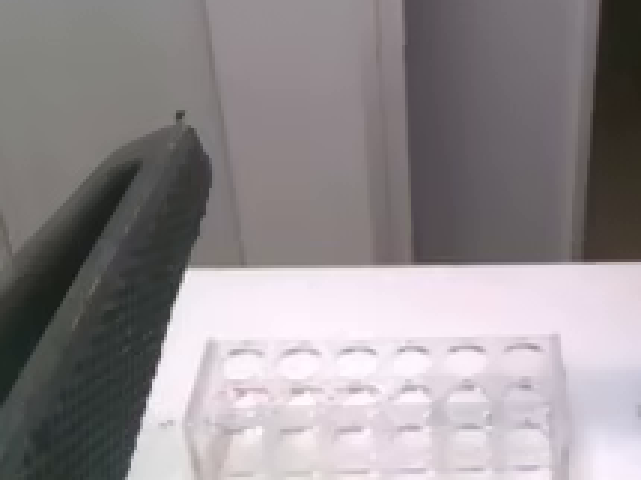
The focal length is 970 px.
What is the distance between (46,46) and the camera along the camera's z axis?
5.122 ft

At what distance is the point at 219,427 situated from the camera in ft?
2.133

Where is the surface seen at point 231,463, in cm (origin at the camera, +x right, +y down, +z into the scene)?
(-5.6, 14.8, 66.6)

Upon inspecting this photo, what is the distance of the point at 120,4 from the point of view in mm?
1503

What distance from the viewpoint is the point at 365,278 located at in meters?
0.823

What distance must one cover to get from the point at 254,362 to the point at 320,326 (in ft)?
0.347

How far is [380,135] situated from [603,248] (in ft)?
2.890

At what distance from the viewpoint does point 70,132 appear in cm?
164.9

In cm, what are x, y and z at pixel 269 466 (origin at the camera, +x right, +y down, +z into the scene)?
(-3.0, 15.0, 66.0)

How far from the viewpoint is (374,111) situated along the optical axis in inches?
49.40

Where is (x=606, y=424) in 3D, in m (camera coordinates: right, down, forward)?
(0.201, 0.130, 0.660)

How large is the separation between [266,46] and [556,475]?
92.9cm

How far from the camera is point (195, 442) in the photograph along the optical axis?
0.623 m

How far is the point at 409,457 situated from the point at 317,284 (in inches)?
8.49

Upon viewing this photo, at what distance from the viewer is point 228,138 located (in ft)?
5.347

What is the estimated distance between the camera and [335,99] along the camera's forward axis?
131.3 centimetres

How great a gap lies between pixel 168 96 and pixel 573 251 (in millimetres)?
684

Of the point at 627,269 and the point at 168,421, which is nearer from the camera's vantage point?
the point at 168,421

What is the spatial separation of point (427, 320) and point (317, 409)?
0.495 ft
